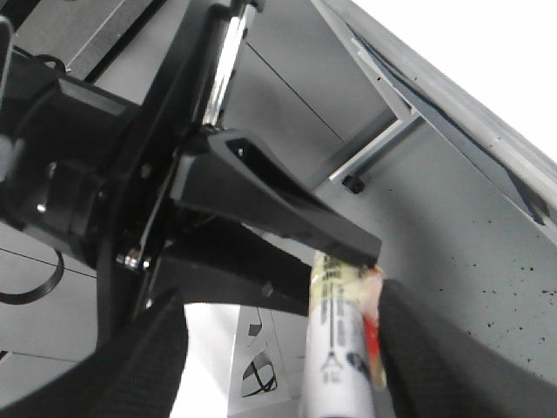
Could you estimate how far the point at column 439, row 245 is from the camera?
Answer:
48.1 in
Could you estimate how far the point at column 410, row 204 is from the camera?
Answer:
52.0 in
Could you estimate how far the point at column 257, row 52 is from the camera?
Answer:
42.1 in
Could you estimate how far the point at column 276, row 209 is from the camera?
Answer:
5.7 in
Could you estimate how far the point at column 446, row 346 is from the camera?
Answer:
3.2 in
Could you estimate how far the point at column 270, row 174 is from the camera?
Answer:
6.1 in
